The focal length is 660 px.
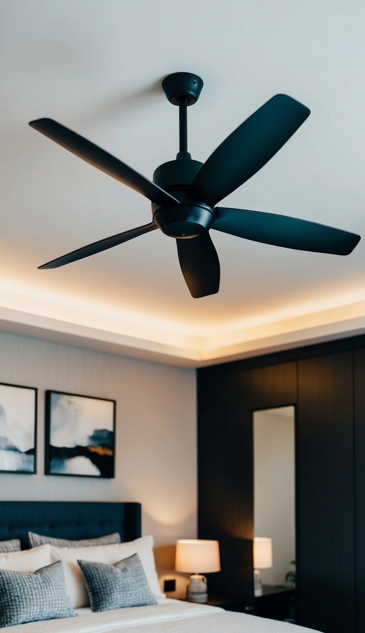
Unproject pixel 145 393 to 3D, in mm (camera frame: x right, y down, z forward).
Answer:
(-286, 604, 5178)

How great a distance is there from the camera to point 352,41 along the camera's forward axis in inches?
77.3

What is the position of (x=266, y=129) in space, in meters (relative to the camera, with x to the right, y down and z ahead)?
(0.22, -0.50, 1.76)

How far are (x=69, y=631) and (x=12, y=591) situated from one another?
363 mm

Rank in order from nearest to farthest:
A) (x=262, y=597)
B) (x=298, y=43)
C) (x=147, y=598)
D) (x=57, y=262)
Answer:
1. (x=298, y=43)
2. (x=57, y=262)
3. (x=147, y=598)
4. (x=262, y=597)

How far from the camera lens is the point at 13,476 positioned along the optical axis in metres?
4.20

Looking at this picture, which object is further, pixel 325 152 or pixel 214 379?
pixel 214 379

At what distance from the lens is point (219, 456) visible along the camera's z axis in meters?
5.28

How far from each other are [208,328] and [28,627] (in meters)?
2.70

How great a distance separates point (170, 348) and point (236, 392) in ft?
2.15

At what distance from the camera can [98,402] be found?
4.77m

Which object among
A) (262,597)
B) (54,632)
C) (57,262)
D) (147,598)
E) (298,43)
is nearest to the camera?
(298,43)

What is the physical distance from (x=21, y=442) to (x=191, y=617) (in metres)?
1.52

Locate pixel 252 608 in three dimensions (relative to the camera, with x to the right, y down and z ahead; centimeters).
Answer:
(50, 210, 476)

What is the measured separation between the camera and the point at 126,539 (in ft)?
15.3

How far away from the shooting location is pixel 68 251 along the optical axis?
3.61 m

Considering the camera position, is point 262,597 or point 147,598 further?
point 262,597

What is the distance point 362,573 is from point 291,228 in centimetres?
277

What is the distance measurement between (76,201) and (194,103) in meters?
0.93

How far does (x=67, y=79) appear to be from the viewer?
2128mm

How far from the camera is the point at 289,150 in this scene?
2574 mm

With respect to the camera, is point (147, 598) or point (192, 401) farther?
point (192, 401)

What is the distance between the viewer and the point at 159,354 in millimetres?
4999
